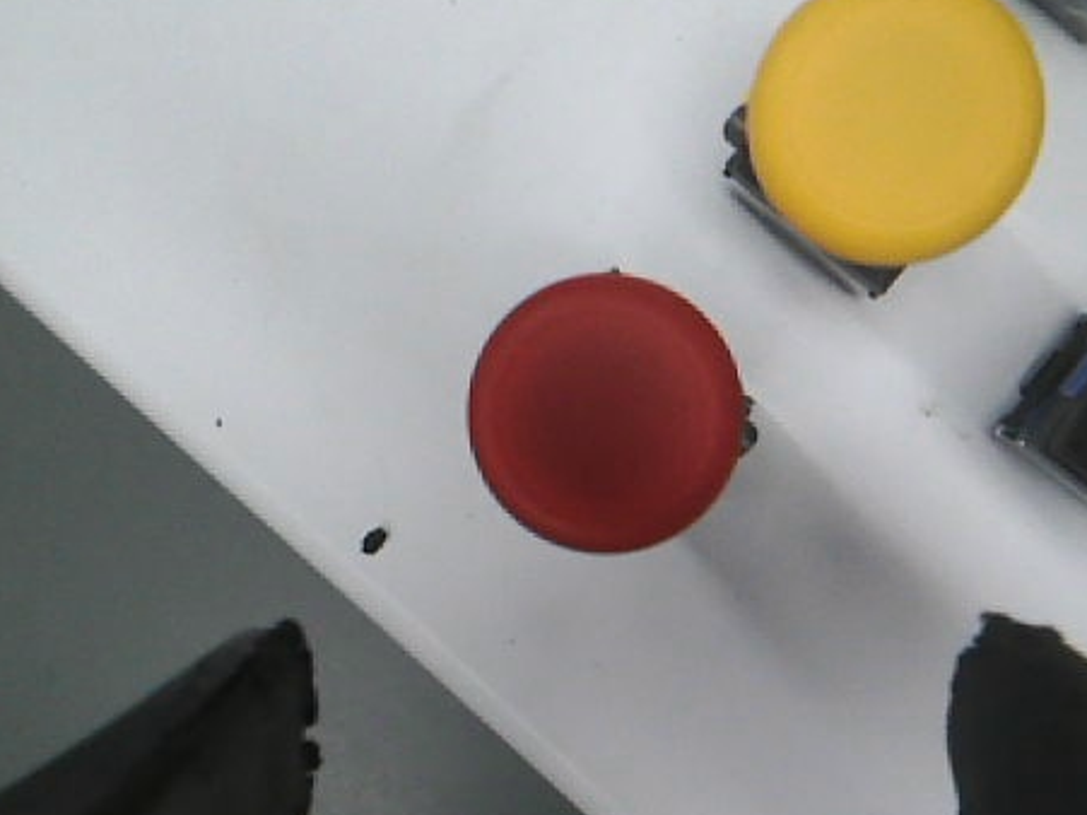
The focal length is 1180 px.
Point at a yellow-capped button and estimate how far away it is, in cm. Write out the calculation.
Position in the image: (900, 100)
Opposite edges: (790, 221), (1003, 8)
Apparent span = √((1003 - 790)² + (221 - 8)²) = 301 px
Real span ≈ 3.8 cm
Depth = focal length × real span / apparent span = 1180 × 3.8 / 301 = 14.9 cm
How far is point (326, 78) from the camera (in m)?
0.236
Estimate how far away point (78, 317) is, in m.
0.242
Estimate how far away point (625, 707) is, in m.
0.239
